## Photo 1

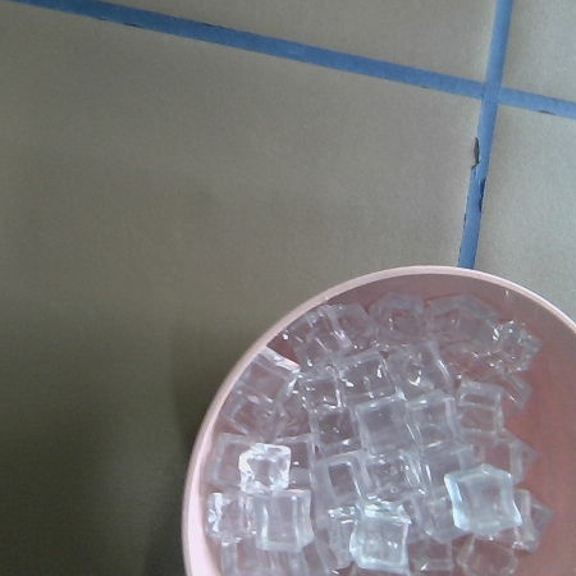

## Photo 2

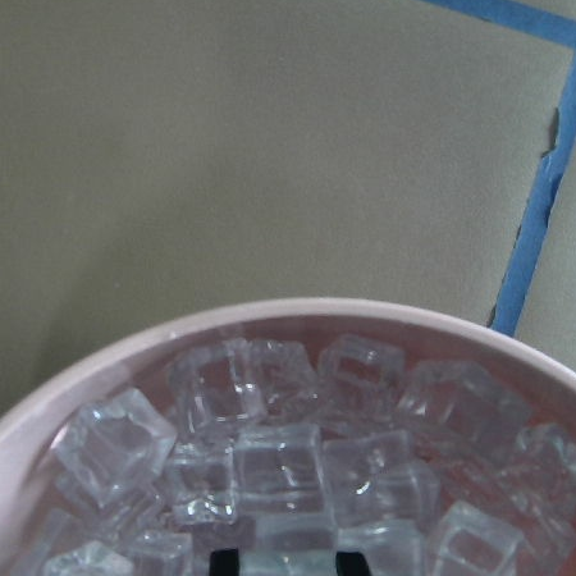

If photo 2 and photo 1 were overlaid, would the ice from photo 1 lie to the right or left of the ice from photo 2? right
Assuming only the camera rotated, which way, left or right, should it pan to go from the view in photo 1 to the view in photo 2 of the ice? right
